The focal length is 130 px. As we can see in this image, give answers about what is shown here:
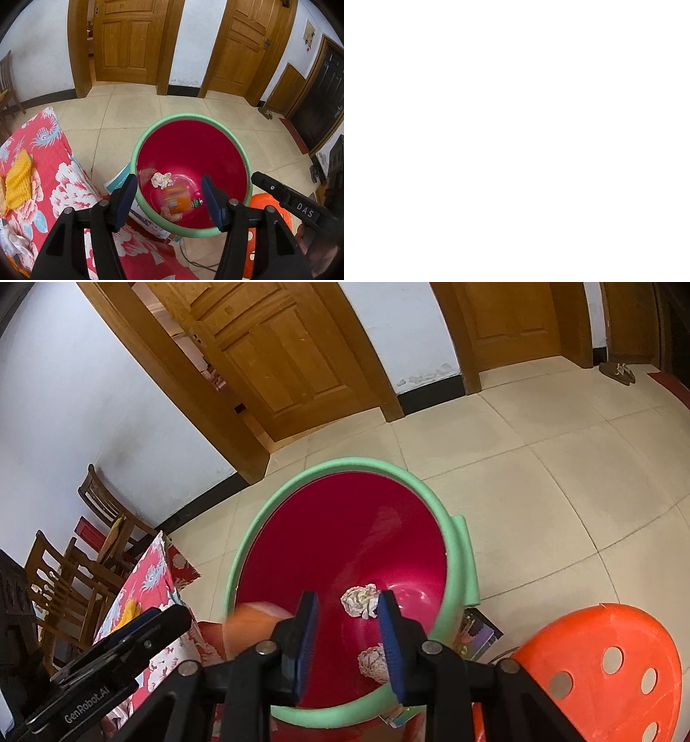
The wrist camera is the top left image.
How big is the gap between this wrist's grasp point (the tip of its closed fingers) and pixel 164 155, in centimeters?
24.3

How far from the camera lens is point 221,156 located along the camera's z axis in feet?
1.067

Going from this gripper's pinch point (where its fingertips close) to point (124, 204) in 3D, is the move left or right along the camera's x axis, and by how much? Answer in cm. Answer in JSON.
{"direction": "left", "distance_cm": 3.3}

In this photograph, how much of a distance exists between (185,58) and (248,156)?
3.378ft

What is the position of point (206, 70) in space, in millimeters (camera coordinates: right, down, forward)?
(352, -723, 1144)

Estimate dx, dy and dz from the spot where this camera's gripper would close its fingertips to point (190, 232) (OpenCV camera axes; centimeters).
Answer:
(2.7, 9.1, 2.4)

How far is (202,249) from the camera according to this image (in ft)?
1.766

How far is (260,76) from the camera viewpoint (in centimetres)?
131.1

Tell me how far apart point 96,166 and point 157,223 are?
0.718 m

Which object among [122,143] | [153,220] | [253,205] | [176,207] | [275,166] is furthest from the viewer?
[275,166]

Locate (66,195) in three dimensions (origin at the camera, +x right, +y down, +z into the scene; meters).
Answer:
(-0.154, 0.077, 0.138)

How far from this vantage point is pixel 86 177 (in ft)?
0.600

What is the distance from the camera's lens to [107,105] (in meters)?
1.094

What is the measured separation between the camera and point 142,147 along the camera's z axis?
24.3 centimetres

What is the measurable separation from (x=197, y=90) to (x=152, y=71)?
526mm

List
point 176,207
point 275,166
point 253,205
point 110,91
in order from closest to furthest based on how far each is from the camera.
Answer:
1. point 253,205
2. point 176,207
3. point 275,166
4. point 110,91

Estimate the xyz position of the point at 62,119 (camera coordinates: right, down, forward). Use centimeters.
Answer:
(-100.7, -22.1, 90.6)

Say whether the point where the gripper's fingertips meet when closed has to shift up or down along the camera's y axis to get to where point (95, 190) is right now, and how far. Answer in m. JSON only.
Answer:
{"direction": "down", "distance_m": 0.042}

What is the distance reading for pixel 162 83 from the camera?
1206mm

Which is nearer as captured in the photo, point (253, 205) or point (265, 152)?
point (253, 205)

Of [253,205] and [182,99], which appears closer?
[253,205]

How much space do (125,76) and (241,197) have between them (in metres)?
1.557

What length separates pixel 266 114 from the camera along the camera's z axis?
57.58 inches

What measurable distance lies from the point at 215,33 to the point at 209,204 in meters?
1.306

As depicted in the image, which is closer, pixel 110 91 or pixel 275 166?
pixel 275 166

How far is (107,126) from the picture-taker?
939 mm

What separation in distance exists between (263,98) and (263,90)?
0.163m
